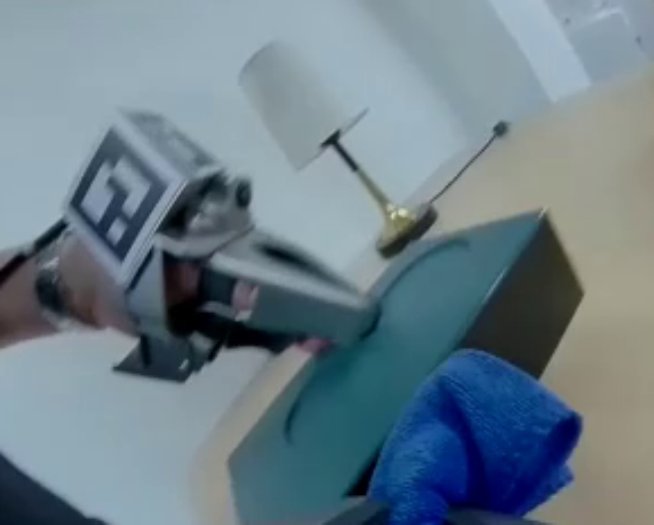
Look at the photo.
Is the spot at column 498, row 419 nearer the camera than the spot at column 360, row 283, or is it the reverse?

The spot at column 498, row 419

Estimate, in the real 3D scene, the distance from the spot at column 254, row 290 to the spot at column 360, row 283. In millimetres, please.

417 mm

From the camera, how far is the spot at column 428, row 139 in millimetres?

995 mm

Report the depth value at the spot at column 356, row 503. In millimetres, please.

88 mm

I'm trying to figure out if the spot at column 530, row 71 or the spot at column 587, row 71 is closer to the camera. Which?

The spot at column 530, row 71

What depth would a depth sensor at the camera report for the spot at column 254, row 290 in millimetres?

195 mm

